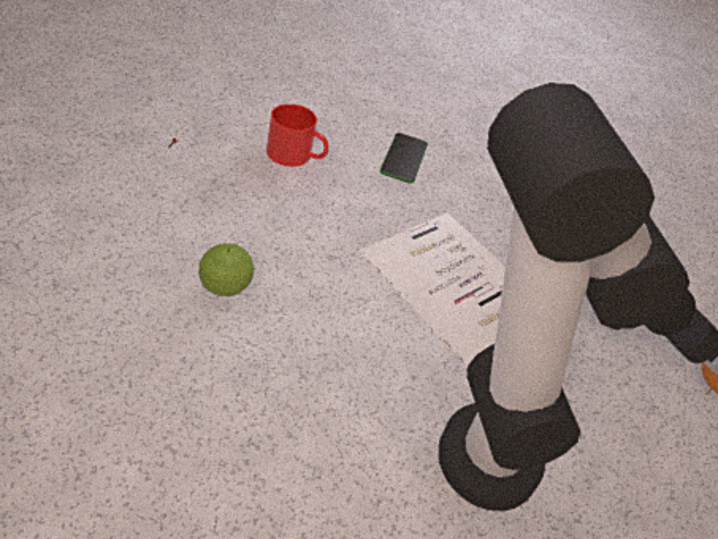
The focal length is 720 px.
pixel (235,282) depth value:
106 centimetres
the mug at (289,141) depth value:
129 centimetres
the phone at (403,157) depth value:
141 centimetres
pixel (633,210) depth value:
57 centimetres
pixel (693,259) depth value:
137 centimetres
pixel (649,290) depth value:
75 centimetres
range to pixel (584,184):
54 centimetres
